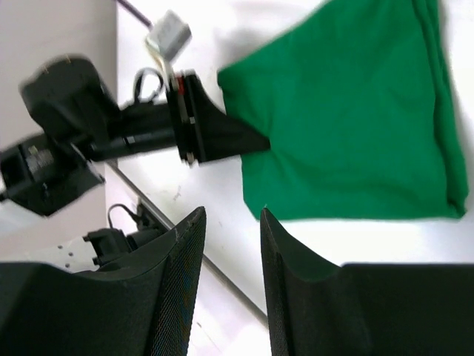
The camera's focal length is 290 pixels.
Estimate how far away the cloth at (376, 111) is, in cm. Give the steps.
Physical size ≈ 18.7 cm
Edges: (260, 131), (451, 99)
Size in the image = √((451 - 260)² + (131 - 99)²) = 194 px
Distance from the camera = focal length · physical size / size in the image = 290 · 18.7 / 194 = 28.0 cm
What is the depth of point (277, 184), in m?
0.34
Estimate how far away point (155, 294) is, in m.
0.07
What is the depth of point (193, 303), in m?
0.12
